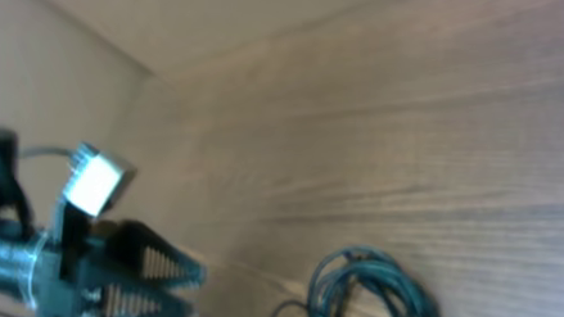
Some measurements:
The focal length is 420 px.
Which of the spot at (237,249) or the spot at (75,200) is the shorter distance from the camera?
the spot at (75,200)
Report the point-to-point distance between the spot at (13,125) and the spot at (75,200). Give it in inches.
30 inches
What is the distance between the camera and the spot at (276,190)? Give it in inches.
21 inches
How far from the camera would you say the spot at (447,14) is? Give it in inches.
19 inches
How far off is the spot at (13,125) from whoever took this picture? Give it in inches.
35 inches
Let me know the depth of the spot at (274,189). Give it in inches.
21 inches
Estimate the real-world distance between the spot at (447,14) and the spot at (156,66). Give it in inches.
28 inches
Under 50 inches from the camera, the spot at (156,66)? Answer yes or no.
yes
